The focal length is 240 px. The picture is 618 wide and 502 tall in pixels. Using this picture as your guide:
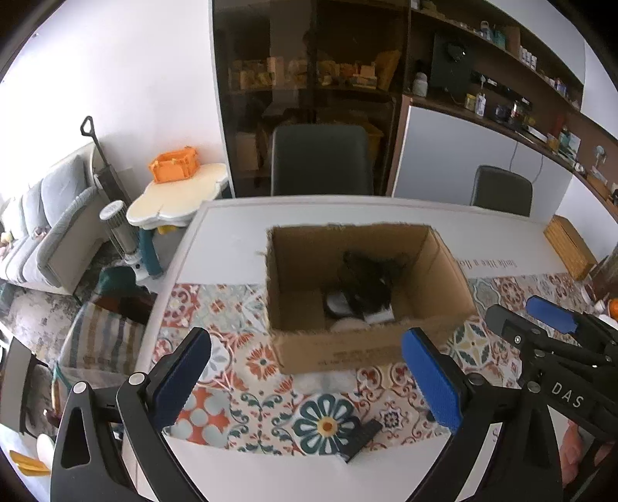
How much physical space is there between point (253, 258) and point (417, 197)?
0.983 metres

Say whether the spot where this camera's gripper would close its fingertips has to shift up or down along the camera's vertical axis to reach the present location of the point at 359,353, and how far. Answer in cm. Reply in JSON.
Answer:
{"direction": "down", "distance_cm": 7.3}

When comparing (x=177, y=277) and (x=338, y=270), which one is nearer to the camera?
(x=338, y=270)

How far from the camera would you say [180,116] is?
1139 mm

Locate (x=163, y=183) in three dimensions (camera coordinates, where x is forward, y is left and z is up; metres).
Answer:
(1.251, 0.910, 0.502)

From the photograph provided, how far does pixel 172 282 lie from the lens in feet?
1.416

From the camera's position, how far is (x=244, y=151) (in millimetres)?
1127

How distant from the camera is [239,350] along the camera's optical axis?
1.126 feet

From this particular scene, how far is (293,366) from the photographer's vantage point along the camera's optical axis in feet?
0.935

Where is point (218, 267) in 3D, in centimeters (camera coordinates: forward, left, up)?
(45.9, 17.8, -1.0)

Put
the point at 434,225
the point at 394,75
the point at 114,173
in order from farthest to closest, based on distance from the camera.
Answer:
1. the point at 114,173
2. the point at 394,75
3. the point at 434,225

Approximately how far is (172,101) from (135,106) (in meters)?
0.310

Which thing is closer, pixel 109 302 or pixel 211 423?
pixel 211 423

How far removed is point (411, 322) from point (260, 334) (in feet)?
0.784

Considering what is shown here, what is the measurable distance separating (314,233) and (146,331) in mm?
346

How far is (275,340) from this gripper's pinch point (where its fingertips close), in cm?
9.8

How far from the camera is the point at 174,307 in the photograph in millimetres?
391

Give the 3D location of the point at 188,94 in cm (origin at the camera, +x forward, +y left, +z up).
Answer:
(104.4, 71.7, 102.1)

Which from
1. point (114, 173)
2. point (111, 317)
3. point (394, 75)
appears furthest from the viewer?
point (114, 173)

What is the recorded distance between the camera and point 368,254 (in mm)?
343

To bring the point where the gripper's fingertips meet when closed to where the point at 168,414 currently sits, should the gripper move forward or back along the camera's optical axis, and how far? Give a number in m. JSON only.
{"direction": "back", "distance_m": 0.068}

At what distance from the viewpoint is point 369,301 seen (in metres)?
0.349

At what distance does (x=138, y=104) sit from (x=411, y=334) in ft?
5.991

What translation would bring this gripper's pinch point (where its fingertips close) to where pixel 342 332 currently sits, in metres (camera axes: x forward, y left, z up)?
(0.078, -0.033, -0.029)

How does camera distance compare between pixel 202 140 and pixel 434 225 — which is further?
pixel 202 140

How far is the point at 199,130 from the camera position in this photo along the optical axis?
123.1 centimetres

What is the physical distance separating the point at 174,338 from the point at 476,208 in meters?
0.899
